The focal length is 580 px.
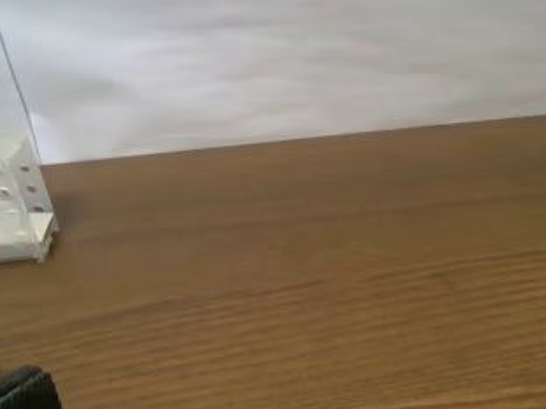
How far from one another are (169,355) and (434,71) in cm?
41.8

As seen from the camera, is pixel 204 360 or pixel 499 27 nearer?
pixel 204 360

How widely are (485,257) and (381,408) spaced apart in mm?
164

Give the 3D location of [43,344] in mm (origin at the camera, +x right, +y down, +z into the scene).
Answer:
(-146, 91, 383)

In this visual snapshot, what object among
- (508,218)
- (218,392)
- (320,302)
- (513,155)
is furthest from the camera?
(513,155)

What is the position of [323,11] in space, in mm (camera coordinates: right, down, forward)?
(52, -191, 575)

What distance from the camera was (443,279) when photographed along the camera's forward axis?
39.7cm

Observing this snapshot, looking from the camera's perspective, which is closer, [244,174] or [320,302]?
[320,302]

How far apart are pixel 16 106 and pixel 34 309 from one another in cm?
26.8

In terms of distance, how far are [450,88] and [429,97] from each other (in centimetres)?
2.5

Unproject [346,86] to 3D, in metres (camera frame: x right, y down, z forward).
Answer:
(0.081, -0.125, 0.614)

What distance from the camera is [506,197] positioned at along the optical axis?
0.49 metres

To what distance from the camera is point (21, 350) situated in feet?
1.25

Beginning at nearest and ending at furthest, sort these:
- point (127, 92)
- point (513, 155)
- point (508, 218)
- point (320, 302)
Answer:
1. point (320, 302)
2. point (508, 218)
3. point (513, 155)
4. point (127, 92)

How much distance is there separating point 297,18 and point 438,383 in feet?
1.29

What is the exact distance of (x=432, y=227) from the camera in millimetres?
458

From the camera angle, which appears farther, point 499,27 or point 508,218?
point 499,27

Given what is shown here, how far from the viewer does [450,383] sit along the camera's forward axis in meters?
0.31

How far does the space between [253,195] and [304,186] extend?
0.05 metres

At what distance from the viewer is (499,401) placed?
0.30 m

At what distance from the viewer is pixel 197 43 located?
1.917 feet

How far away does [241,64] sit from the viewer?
0.60 meters

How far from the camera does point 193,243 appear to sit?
1.550ft
